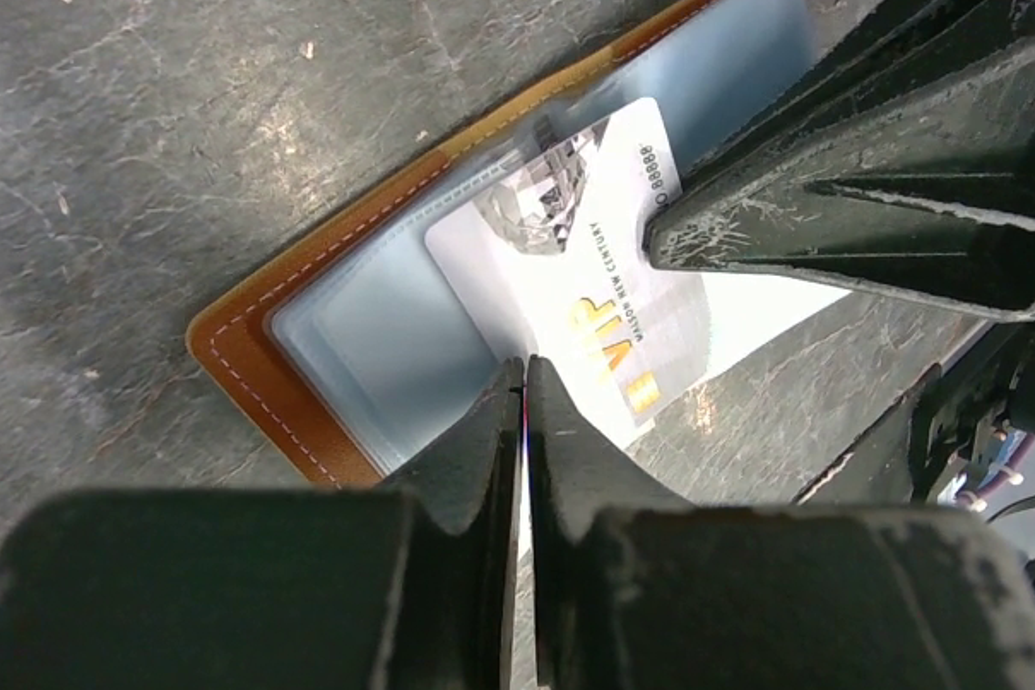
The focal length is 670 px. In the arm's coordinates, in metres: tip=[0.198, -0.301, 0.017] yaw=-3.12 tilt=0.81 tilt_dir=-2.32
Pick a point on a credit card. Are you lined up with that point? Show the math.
Credit card: pixel (555, 291)
Where the gripper would land if lowered straight down: (494, 363)
Gap right in the picture ≈ 0.007 m
Gap up in the picture ≈ 0.020 m
Picture right, in the arm's axes = (cos(yaw), sin(yaw)) = (cos(-3.12), sin(-3.12)) = (-1.000, -0.022)
Picture up, in the arm's axes = (-sin(yaw), cos(yaw)) = (0.022, -1.000)
Move = gap right × picture right + gap up × picture up = 0.007 × (-1.000, -0.022) + 0.020 × (0.022, -1.000) = (-0.007, -0.020) m
Goal = tip + move = (0.198, -0.301) + (-0.007, -0.020) = (0.191, -0.321) m
Distance to move = √((-0.007)² + (-0.020)²) = 0.021 m
Lined up (within 0.02 m)? 0.021 ≥ 0.02, so no
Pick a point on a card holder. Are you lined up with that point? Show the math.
Card holder: pixel (255, 350)
Where the gripper would land if lowered straight down: (494, 363)
Gap right in the picture ≈ -0.053 m
Gap up in the picture ≈ 0.019 m
Picture right, in the arm's axes = (cos(yaw), sin(yaw)) = (cos(-3.12), sin(-3.12)) = (-1.000, -0.022)
Picture up, in the arm's axes = (-sin(yaw), cos(yaw)) = (0.022, -1.000)
Move = gap right × picture right + gap up × picture up = -0.053 × (-1.000, -0.022) + 0.019 × (0.022, -1.000) = (0.053, -0.018) m
Goal = tip + move = (0.198, -0.301) + (0.053, -0.018) = (0.251, -0.319) m
Distance to move = √(0.053² + (-0.018)²) = 0.056 m
Lined up (within 0.02 m)? 0.056 ≥ 0.02, so no
